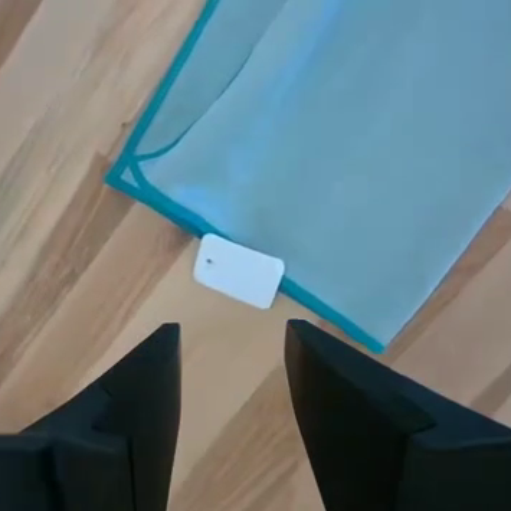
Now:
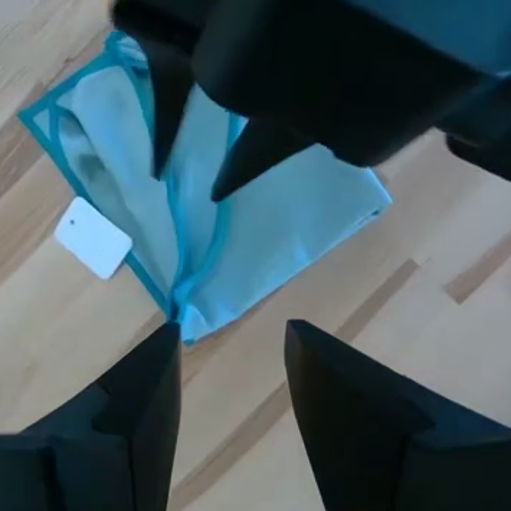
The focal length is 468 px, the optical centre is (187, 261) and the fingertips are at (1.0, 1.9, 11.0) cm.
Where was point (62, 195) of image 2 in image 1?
[149, 257]
